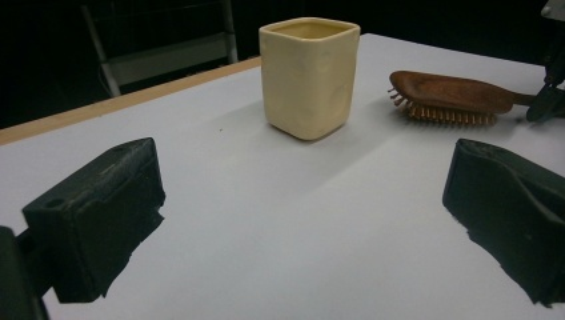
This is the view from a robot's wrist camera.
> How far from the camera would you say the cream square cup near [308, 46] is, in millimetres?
254 mm
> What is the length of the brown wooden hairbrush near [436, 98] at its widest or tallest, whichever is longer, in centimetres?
15.0 cm
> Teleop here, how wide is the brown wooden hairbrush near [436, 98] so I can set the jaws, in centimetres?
5.1 cm
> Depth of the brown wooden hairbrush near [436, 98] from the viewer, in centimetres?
32.9 cm
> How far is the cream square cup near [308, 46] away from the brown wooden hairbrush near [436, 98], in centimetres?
17.3 cm
